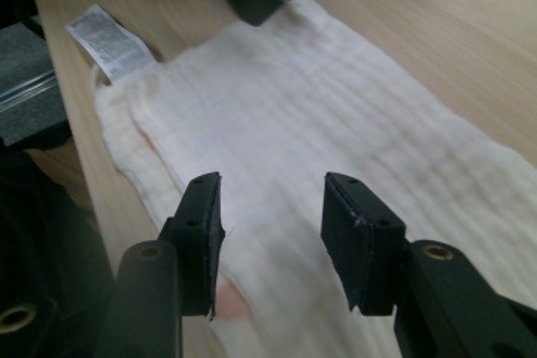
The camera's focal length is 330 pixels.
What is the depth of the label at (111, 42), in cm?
23.0
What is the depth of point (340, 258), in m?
0.08
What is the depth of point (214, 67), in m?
0.19
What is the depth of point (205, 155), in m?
0.16
